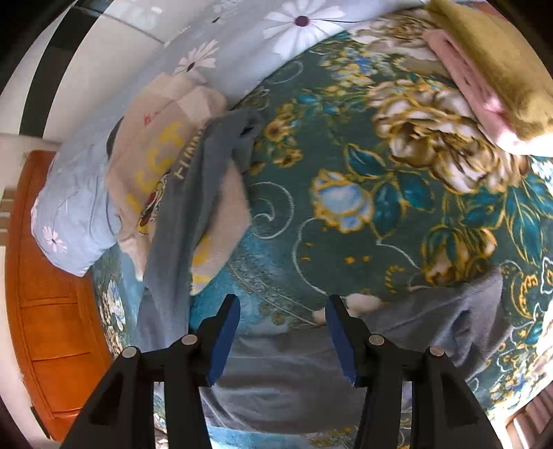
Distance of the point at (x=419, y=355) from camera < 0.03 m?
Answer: Nope.
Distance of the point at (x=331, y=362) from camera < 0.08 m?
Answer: Nope.
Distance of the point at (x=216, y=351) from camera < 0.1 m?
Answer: Yep.
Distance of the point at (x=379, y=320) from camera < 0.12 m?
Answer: Nope.
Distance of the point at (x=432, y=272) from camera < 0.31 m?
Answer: Yep.
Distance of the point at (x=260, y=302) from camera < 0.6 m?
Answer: Yep.
